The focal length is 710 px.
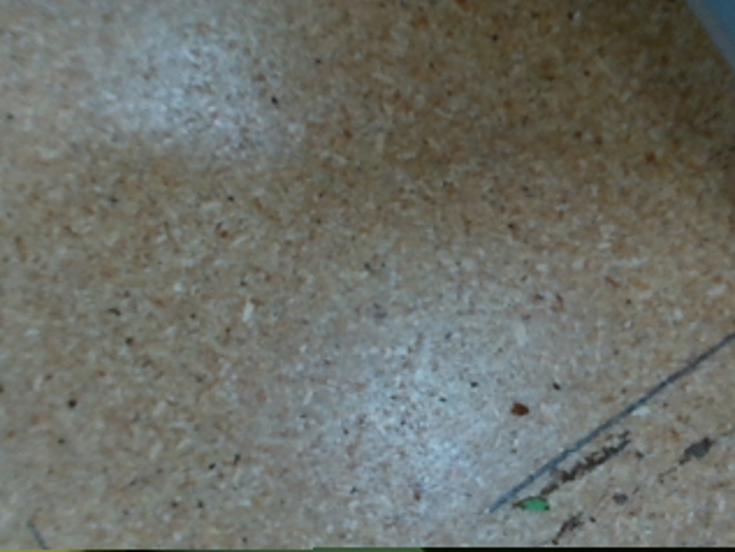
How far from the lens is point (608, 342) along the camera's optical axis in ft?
0.386

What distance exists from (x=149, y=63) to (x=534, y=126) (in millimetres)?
65

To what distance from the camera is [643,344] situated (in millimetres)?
118

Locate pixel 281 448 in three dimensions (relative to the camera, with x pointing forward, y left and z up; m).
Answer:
(0.118, 0.014, -0.029)

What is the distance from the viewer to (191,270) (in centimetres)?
11.9

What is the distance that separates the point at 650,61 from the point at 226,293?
81 mm

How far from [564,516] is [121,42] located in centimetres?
10.8

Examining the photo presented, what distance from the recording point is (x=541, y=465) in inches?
4.62

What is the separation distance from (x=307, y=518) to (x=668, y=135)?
0.287 feet

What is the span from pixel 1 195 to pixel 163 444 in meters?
0.049

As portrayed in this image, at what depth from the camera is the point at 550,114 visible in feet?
0.391

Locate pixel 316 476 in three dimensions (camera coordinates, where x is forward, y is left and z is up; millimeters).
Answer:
(118, 8, -33)

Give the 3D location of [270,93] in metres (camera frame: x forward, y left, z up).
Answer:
(0.120, 0.016, 0.031)

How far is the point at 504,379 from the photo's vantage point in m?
0.118

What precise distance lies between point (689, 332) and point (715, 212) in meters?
0.021

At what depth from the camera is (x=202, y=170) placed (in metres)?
0.120

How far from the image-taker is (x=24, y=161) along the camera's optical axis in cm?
12.0

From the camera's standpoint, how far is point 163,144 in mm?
120
